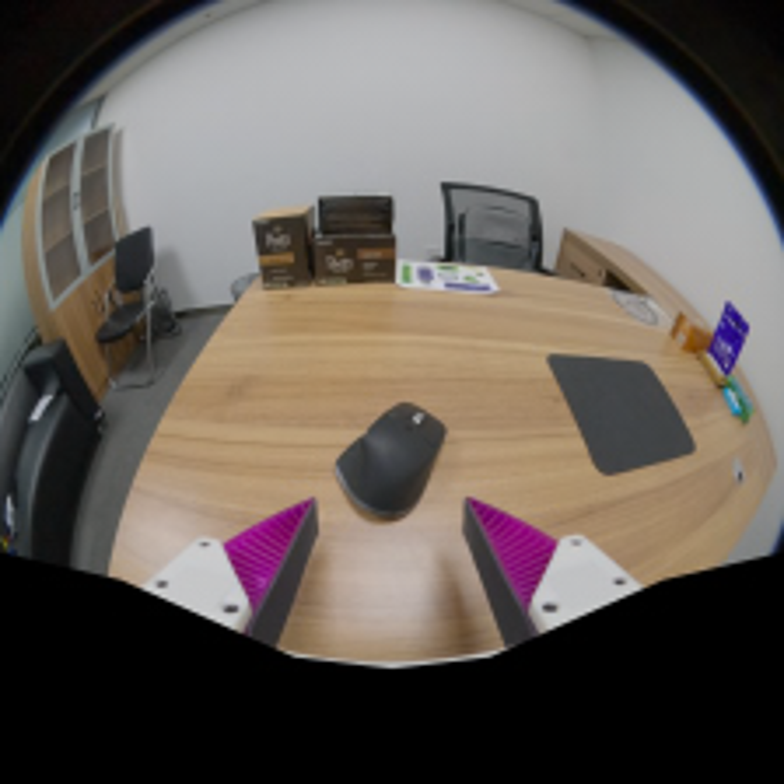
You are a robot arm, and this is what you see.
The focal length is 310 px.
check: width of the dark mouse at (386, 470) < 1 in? no
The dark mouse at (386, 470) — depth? The depth is 0.237 m.
